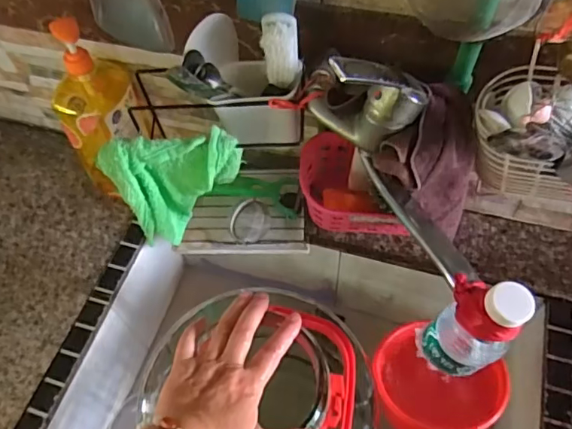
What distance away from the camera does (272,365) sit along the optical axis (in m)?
0.463

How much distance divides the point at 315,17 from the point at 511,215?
414mm

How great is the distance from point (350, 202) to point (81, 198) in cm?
47.1

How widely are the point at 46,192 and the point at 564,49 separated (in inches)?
30.64

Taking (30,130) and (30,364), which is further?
(30,130)

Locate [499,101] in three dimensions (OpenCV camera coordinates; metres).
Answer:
(0.218, -0.116, 0.534)

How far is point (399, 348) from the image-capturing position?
629 mm

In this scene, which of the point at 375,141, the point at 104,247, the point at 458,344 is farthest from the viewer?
the point at 104,247

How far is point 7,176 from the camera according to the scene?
2.925 feet

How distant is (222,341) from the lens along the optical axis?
471mm

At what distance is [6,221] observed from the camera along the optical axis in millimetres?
833

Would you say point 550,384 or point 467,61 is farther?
point 550,384

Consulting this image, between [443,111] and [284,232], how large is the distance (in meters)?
0.332

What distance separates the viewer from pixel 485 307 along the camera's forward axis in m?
0.392

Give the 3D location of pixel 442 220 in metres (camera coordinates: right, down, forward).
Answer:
(0.177, 0.007, 0.590)

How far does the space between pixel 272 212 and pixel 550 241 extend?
1.323 feet

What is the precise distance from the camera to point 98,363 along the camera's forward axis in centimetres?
74.1

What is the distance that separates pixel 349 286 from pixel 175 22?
495 mm

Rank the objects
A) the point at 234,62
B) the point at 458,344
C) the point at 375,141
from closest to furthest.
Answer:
the point at 458,344 → the point at 375,141 → the point at 234,62

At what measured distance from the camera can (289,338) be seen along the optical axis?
479mm

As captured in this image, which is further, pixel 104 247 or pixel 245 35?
pixel 104 247

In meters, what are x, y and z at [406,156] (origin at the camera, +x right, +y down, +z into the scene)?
(0.118, -0.056, 0.509)

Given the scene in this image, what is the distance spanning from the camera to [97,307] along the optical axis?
0.740 meters
